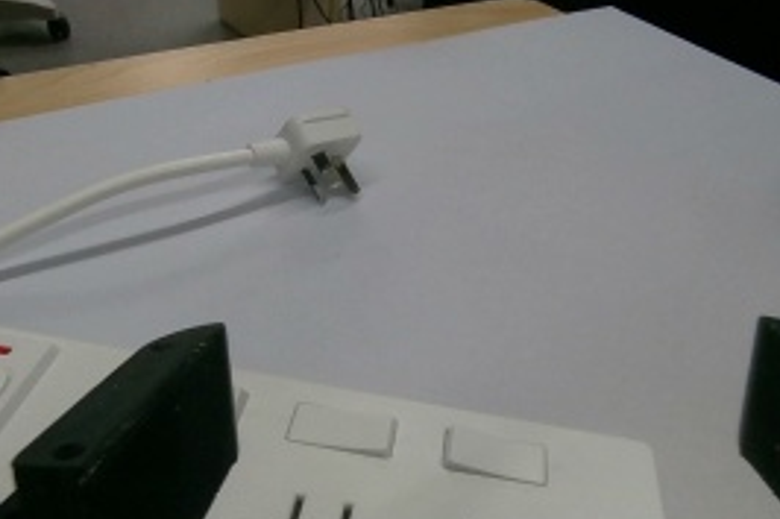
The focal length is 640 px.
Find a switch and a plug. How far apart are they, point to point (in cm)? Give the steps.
Switch: at (485, 455), depth ≈ 18.0 cm
Plug: at (306, 151), depth ≈ 28.1 cm
Difference across the image ≈ 13.2 cm
Depth difference = 28.1 − 18.0 = 10.1 cm
Total distance = √(difference across the image² + depth difference²) = √(13.2² + 10.1²) = 16.6 cm
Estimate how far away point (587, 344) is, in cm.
25.5
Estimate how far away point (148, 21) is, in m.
1.837
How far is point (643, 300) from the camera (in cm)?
28.0
